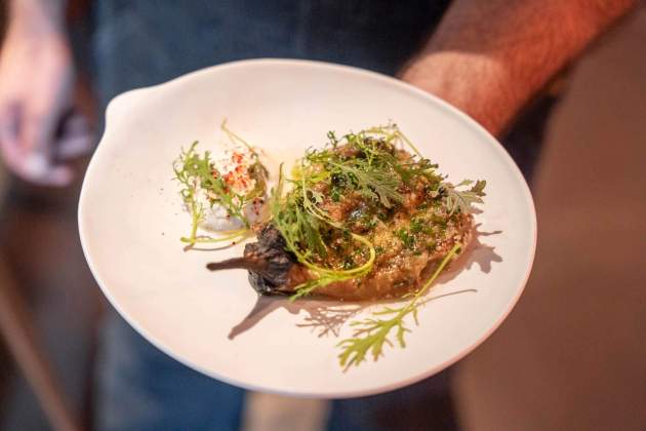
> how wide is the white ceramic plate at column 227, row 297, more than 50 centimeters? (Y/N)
N
